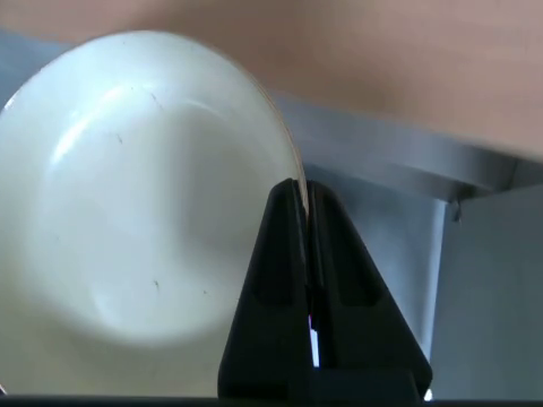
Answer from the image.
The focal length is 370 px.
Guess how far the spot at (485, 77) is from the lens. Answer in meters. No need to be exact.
0.18 m

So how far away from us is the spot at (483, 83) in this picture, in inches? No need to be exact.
7 in

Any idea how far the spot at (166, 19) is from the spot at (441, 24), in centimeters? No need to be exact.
15 cm

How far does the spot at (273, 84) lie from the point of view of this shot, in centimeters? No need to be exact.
21 cm

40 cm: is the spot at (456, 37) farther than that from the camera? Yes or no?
no

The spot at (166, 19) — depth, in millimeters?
224 mm

